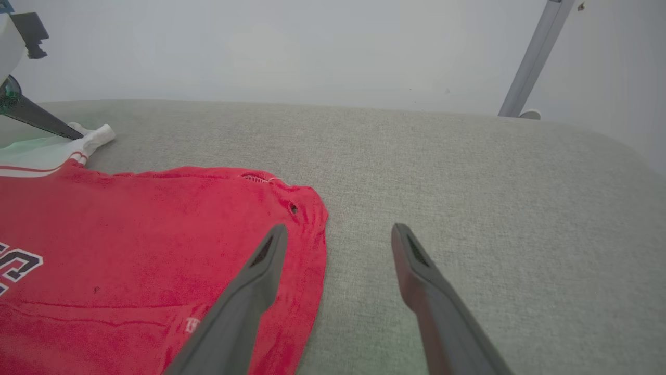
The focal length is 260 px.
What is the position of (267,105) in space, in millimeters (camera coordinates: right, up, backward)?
(-91, 113, -356)

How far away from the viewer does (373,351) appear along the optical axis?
151 mm

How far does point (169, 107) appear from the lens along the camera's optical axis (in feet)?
1.215

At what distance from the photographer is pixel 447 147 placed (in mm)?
277

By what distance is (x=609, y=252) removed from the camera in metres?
0.186

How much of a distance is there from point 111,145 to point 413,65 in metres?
0.455

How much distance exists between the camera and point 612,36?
1.235 feet

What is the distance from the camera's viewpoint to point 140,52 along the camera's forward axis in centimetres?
48.3

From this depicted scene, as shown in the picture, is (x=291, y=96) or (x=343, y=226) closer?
(x=343, y=226)

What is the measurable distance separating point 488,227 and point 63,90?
87.5cm

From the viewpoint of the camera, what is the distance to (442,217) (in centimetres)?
21.0

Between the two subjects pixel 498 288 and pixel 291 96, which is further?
pixel 291 96

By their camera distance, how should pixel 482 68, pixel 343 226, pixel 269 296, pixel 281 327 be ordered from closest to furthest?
1. pixel 269 296
2. pixel 281 327
3. pixel 343 226
4. pixel 482 68

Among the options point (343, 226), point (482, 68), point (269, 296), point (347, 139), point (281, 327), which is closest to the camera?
point (269, 296)

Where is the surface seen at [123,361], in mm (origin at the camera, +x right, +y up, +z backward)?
(-124, -103, -145)

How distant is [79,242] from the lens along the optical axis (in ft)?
0.666

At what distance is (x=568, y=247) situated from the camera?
19.0 centimetres

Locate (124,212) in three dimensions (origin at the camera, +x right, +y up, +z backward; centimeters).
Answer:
(-18.1, -2.3, -21.9)

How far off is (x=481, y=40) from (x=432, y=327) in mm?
467

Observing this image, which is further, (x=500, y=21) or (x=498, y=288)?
(x=500, y=21)

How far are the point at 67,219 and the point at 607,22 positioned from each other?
72.9 cm

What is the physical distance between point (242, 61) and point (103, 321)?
1.463 feet

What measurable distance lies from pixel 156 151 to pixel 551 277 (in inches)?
15.08
